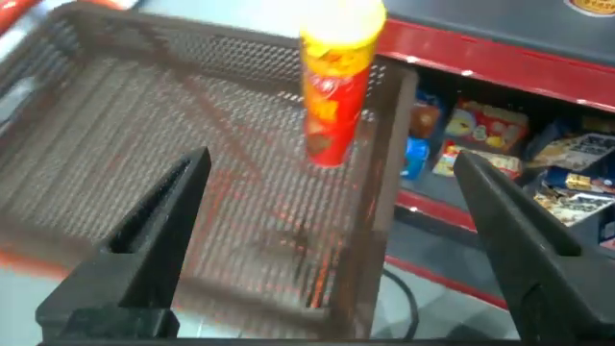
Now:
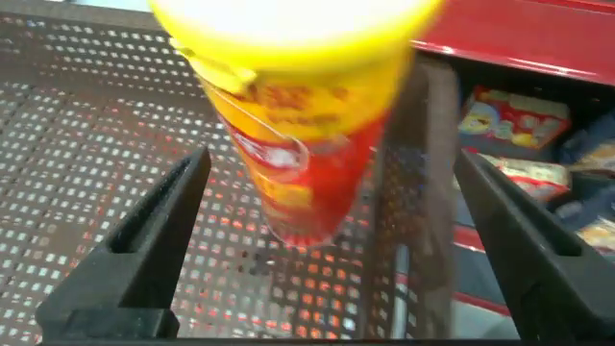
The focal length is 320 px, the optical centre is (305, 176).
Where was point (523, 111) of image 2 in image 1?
[493, 118]
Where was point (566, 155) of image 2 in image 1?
[526, 155]
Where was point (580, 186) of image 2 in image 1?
[530, 175]
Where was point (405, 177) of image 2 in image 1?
[385, 130]
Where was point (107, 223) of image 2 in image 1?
hidden
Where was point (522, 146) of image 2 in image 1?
[494, 146]
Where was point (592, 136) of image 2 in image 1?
[541, 139]
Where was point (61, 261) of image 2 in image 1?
hidden
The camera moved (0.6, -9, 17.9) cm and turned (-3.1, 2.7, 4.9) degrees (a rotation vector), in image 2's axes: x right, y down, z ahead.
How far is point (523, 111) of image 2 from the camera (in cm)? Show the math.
Match in image 1: (493, 118)
Lens distortion: small
Corrected for the turn = (493, 118) rotated by (3.1, -2.7, -4.9) degrees = (469, 87)
Disparity in x = 469 - 523 = -54 px
Pixels from centre = 469 - 305 = 164 px
Depth = (focal length * move right - pixels from centre * move ahead) / disparity = (320 * 0.6 - 164 * 17.9) / (-54) = (192 - 2935.6) / (-54) = -2743.6 / (-54) = 50.8 cm
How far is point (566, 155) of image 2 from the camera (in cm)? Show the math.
Match in image 1: (526, 155)
Lens distortion: small
Corrected for the turn = (526, 155) rotated by (3.1, -2.7, -4.9) degrees = (503, 121)
Disparity in x = 503 - 566 = -63 px
Pixels from centre = 503 - 305 = 198 px
Depth = (focal length * move right - pixels from centre * move ahead) / disparity = (320 * 0.6 - 198 * 17.9) / (-63) = (192 - 3544.2) / (-63) = -3352.2 / (-63) = 53.2 cm
